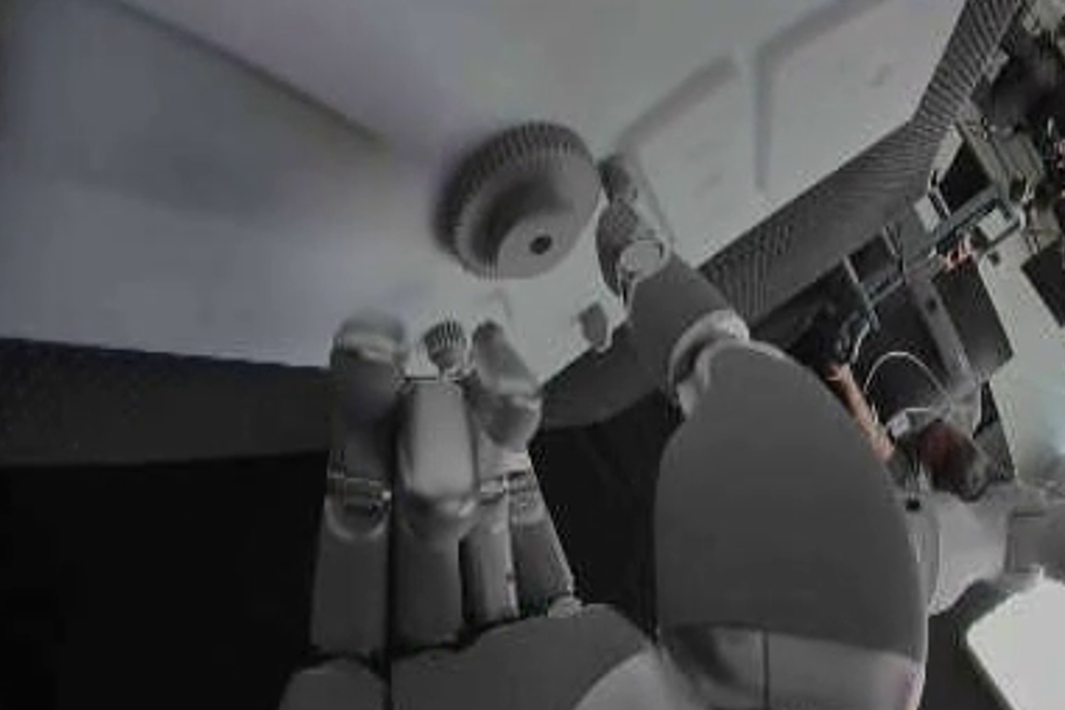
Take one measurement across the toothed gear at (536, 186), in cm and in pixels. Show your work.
Physical span ≈ 5.4 cm
Edges: (461, 262), (579, 144)
Span in the image = √((579 - 461)² + (262 - 144)²) = 167 px
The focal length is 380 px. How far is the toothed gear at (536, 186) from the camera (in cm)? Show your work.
Depth = focal length × physical span / span in the image = 380 × 5.4 / 167 = 12.3 cm
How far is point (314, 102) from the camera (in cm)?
6.8
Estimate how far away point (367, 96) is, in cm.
7.3
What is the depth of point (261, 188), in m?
0.077
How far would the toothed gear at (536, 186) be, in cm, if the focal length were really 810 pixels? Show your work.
Depth = focal length × physical span / span in the image = 810 × 5.4 / 167 = 26.2 cm
